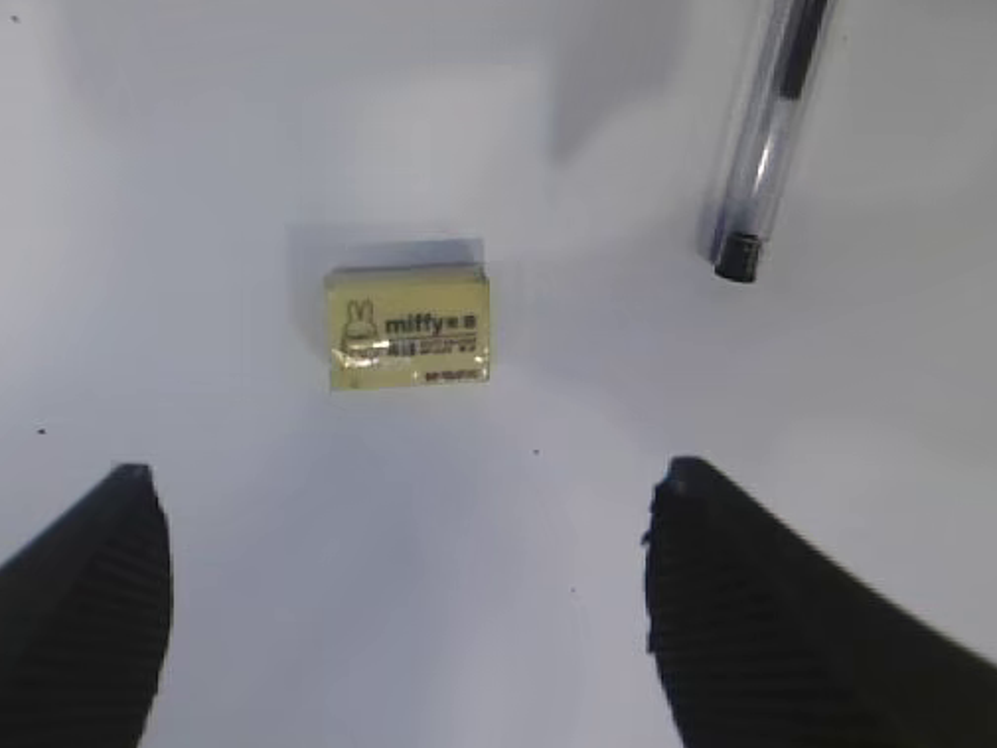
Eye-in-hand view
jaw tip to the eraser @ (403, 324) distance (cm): 6
